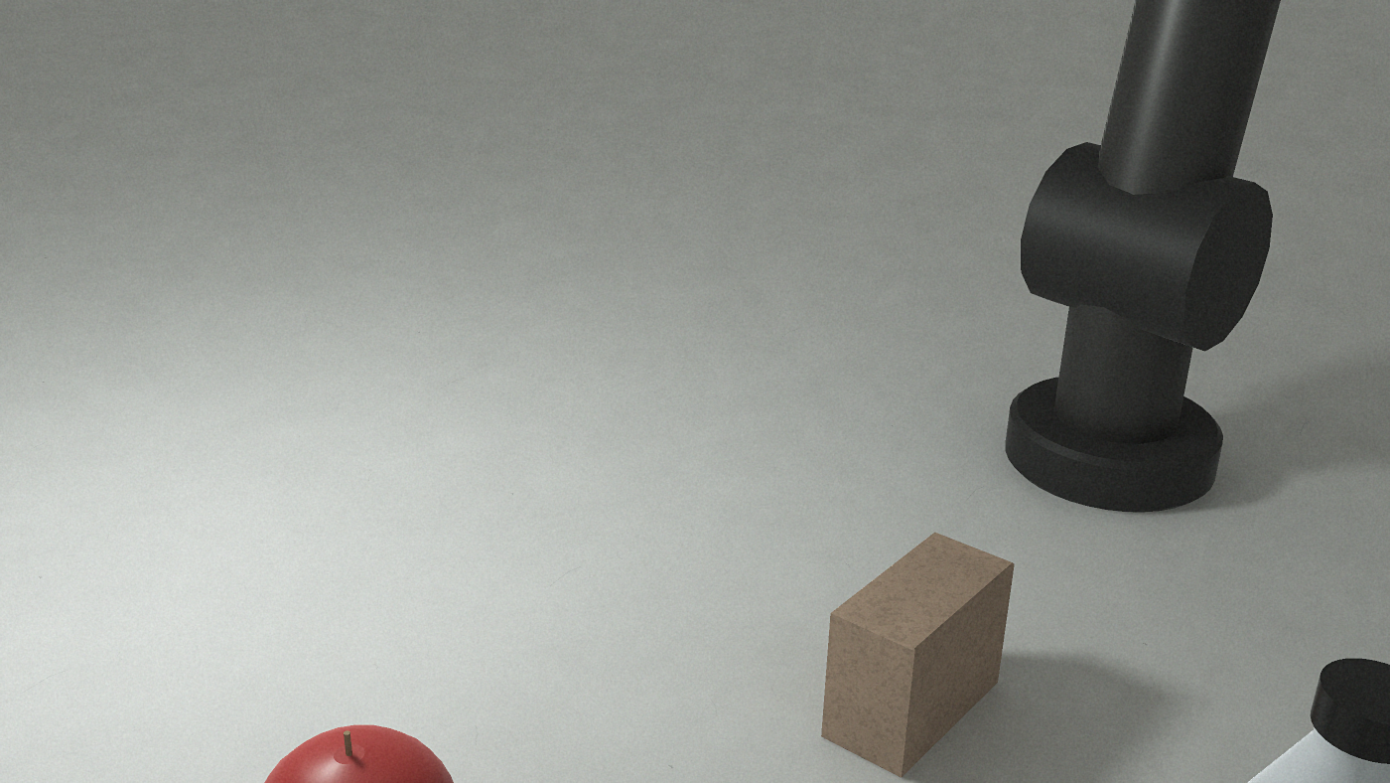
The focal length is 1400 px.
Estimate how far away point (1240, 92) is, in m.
0.795
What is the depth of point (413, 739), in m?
0.561
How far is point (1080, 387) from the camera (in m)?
0.874
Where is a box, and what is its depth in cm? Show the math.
Pixel: (914, 651)
Edge pixels: (824, 737), (1002, 559)
Apparent size = √((1002 - 824)² + (737 - 559)²) = 252 px
True size ≈ 12.0 cm
Distance from the camera = focal length · true size / apparent size = 1400 · 12.0 / 252 = 66.7 cm
